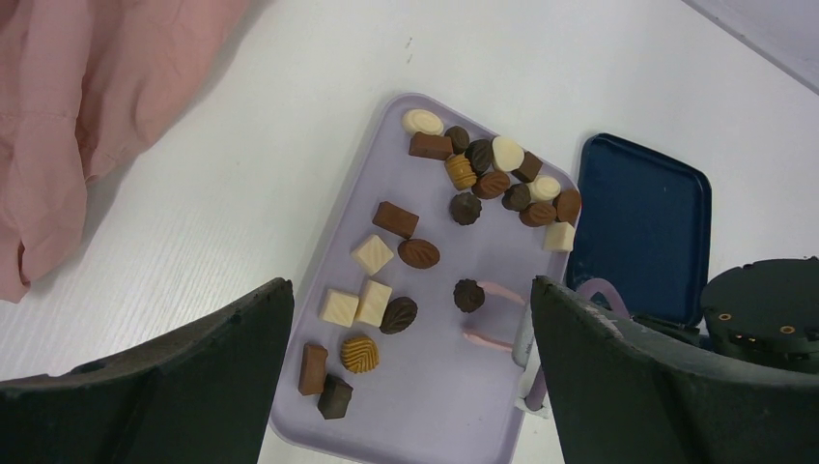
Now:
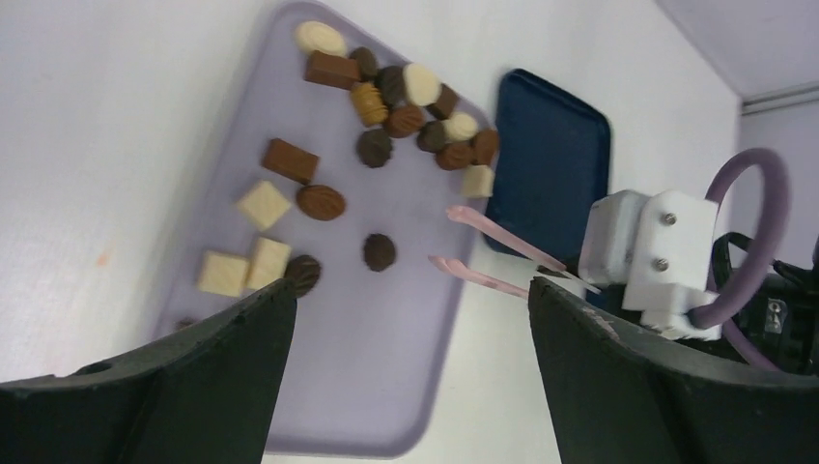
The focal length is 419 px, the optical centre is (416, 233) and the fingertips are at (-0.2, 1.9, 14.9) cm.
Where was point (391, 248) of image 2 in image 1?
[480, 293]
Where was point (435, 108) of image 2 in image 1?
[519, 173]
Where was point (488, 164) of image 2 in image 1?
[570, 221]
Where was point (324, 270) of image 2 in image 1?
[420, 309]
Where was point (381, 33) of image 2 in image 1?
[472, 114]
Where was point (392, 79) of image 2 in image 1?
[481, 150]
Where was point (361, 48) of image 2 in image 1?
[455, 127]
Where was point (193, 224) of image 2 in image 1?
[320, 268]
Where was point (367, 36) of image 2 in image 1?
[461, 117]
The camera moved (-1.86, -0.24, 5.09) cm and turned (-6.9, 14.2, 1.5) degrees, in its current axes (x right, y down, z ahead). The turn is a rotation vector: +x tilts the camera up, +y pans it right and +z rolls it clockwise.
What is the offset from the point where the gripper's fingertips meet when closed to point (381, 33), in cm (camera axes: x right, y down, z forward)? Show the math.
In image 1: (472, 114)
Lens distortion: small, but the parallax is too slight for a reliable depth
Estimated depth ≈ 33.6 cm
Right of the camera ≈ -2.9 cm
Down from the camera ≈ -16.2 cm
Offset = (right, down, depth) − fingertips = (-2.9, -16.2, 33.6) − (-0.2, 1.9, 14.9) = (-2.7, -18.1, 18.7) cm
Between the fingers? no
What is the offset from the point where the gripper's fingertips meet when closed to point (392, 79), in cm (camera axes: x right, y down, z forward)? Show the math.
In image 1: (481, 150)
Lens distortion: small
Corrected for the turn = (481, 150) rotated by (6.9, -14.2, -1.5) degrees = (374, 96)
Disparity in x = 374 − 392 = -18 px
Pixels from centre = 374 − 416 = -42 px
Depth = (focal length × move right − pixels from centre × move ahead) ÷ disparity = (419 × (-1.86) − (-42) × 5.09) ÷ (-18) = (-779.34 − (-213.78)) ÷ (-18) = -565.56 ÷ (-18) = 31.4 cm
Right of the camera = (x − centre x) × depth ÷ focal length = (392 − 416) × 31.4 ÷ 419 = -1.8 cm
Down from the camera = (y − centre y) × depth ÷ focal length = (79 − 233) × 31.4 ÷ 419 = -11.5 cm
Offset = (right, down, depth) − fingertips = (-1.8, -11.5, 31.4) − (-0.2, 1.9, 14.9) = (-1.6, -13.4, 16.5) cm
Between the fingers? no
